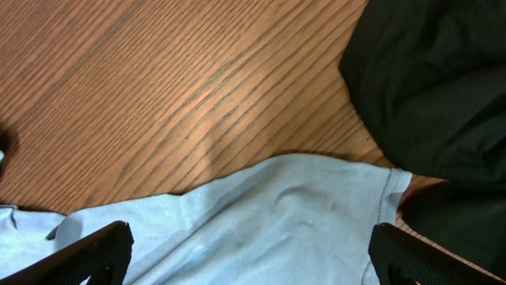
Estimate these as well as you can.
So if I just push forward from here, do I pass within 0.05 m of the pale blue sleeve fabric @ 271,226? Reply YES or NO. NO
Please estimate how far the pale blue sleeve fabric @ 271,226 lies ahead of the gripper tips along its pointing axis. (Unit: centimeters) 9.7
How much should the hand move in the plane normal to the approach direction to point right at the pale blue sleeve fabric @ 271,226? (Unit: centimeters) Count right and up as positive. [1.7, -8.5]
